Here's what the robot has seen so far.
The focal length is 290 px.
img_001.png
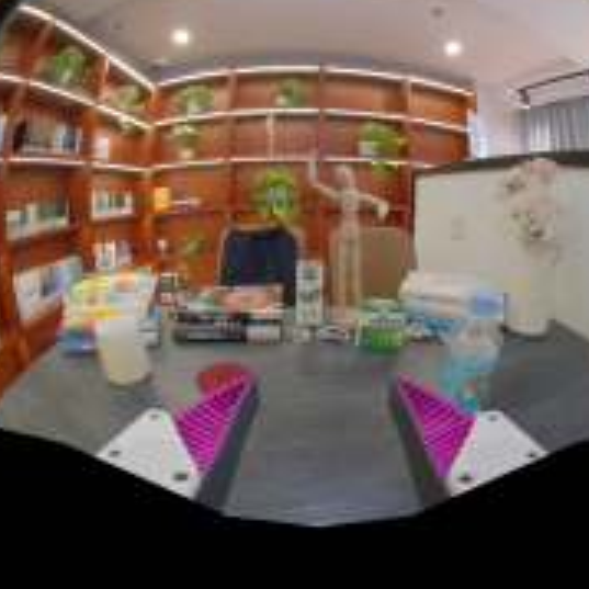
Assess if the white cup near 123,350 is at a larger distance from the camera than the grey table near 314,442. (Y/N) Y
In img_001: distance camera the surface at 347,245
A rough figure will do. 0.56 m
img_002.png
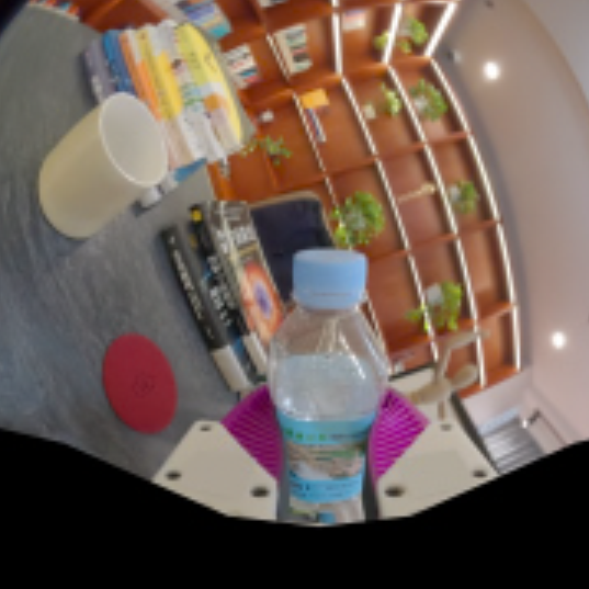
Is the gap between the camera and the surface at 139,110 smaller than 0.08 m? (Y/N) N
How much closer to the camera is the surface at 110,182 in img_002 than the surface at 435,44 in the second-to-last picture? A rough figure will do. 1.32 m
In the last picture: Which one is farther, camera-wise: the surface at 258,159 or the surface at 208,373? the surface at 258,159
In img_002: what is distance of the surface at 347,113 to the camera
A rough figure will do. 2.06 m
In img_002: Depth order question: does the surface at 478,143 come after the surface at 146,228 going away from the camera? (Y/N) Y
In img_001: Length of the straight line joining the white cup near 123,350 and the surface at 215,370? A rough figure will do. 0.15 m
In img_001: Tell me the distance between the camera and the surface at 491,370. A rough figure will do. 0.26 m
